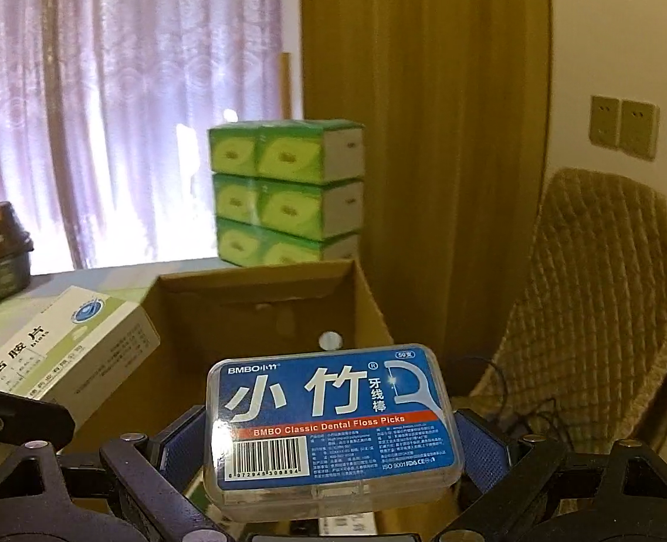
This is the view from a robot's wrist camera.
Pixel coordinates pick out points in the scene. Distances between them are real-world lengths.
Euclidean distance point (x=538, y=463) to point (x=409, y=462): 4.9 centimetres
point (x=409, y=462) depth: 11.7 centimetres
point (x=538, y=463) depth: 7.5 centimetres
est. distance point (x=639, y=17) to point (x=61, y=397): 84.3 centimetres
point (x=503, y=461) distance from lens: 9.9 centimetres
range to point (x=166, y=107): 146.9 centimetres
